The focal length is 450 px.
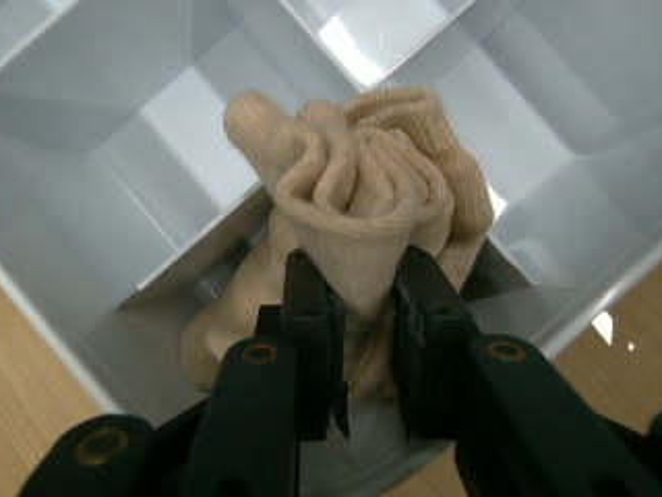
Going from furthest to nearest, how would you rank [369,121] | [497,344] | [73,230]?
[73,230] > [369,121] > [497,344]

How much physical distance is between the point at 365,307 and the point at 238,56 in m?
0.117

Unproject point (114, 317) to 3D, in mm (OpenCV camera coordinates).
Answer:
(-49, 16, 100)

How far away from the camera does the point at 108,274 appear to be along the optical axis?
112 mm

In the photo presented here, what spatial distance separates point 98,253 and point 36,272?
0.095ft

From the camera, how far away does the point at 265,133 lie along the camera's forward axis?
0.075 m

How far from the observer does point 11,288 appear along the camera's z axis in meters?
0.079

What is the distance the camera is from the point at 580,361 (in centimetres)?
16.1

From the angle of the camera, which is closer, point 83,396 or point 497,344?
point 497,344

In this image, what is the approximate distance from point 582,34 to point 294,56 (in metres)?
0.092

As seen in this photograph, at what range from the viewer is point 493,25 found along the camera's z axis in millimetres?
147

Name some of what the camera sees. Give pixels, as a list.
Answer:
- beige sock [367,222]

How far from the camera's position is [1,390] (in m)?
0.159

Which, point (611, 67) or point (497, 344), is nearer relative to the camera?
point (497, 344)

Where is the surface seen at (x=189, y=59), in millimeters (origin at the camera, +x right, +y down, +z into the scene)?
(-49, -66, 154)

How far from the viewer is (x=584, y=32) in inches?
5.62

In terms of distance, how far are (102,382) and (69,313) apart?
0.016 m

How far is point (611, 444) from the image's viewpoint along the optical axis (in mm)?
49
